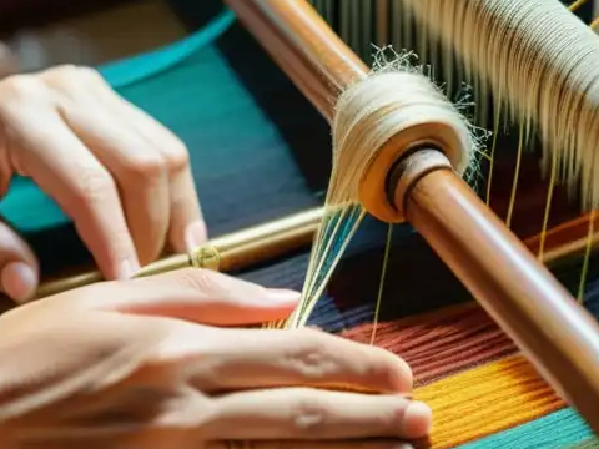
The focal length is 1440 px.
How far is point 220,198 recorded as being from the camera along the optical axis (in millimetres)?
995

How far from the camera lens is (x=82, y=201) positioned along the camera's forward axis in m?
0.87

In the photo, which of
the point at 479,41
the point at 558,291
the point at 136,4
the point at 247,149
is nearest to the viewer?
the point at 558,291

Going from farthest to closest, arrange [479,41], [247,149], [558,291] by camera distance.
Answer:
1. [247,149]
2. [479,41]
3. [558,291]

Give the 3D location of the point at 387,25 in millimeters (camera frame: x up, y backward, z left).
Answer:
(146, -1072, -64)

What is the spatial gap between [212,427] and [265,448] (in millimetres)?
31

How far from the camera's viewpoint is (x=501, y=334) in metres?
0.83

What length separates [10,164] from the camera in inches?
35.6

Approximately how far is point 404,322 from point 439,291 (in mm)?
35

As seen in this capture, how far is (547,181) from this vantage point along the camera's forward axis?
3.10 feet

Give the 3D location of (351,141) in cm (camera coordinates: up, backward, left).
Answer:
(4, -74, -3)

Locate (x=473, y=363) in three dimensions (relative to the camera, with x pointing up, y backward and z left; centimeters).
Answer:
(-8, -81, -10)

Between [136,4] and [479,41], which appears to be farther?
[136,4]

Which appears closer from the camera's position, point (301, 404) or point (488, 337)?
point (301, 404)

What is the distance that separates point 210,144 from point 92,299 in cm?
35

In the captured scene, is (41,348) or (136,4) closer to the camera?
(41,348)

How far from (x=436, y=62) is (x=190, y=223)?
0.19 metres

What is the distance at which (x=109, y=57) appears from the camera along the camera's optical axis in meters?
1.28

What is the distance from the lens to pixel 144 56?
1.15 meters

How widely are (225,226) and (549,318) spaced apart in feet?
1.22

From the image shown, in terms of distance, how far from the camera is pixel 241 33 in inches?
46.4

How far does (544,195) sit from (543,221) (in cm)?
3

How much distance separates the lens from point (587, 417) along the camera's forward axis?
0.62 metres
